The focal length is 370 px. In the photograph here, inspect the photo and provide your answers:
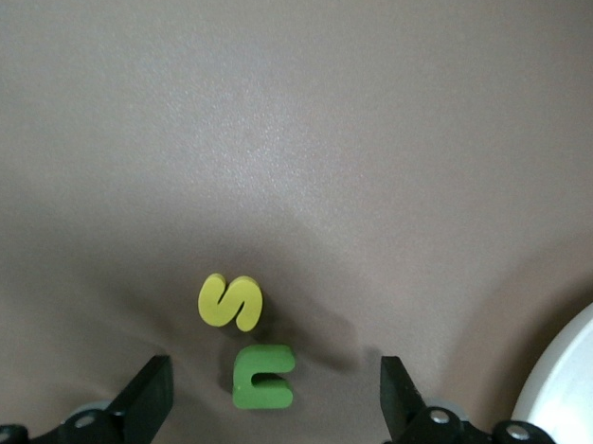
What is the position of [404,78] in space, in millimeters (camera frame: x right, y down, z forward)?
(47, -62, 158)

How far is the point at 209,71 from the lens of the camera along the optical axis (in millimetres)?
145

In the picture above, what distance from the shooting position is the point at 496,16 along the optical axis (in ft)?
0.54

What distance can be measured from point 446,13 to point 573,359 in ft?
0.53

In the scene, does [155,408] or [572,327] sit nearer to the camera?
[155,408]

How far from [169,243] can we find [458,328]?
13.2 cm

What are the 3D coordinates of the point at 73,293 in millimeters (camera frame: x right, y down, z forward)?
(-85, 27, 139)

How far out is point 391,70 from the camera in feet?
0.52

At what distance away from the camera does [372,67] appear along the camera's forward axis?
0.512ft

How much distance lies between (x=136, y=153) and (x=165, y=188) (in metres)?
0.02

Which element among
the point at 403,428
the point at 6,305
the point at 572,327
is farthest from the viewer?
the point at 572,327

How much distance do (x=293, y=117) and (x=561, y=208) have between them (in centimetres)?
13.5

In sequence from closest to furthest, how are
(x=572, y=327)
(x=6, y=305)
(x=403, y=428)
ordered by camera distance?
(x=403, y=428), (x=6, y=305), (x=572, y=327)

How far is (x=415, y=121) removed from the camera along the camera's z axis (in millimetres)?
160

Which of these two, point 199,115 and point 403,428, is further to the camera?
point 199,115

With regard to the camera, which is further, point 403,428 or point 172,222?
point 172,222

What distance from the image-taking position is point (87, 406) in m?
0.14

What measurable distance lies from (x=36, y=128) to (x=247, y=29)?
8.8cm

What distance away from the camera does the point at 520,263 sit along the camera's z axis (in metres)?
0.17

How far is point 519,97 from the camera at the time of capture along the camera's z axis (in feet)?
0.55

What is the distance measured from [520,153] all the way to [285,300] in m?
0.13

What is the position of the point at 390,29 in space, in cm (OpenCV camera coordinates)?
(4.0, -8.2, 15.7)

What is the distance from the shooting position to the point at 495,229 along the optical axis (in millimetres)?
167
